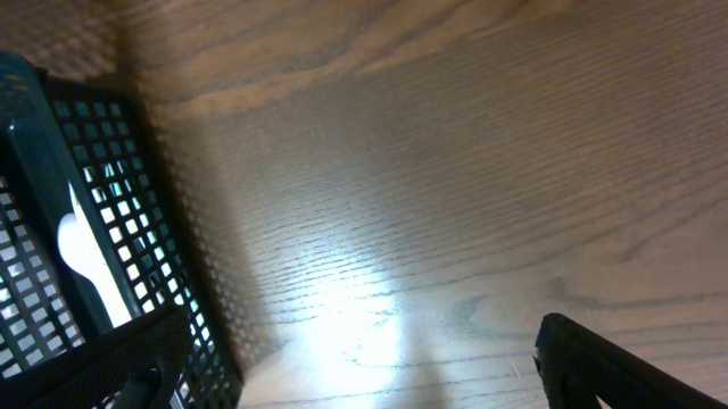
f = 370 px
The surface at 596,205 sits 258 millimeters from the camera.
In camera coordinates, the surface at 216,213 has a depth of 279 millimeters.
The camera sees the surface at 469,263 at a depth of 276 millimeters.
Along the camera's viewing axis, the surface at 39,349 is 261 millimeters out.
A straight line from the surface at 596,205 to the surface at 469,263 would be 97 millimeters long.
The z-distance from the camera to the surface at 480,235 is 270 millimeters.
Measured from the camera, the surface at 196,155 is 268 millimeters away.
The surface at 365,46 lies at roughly 241 millimeters from the camera.
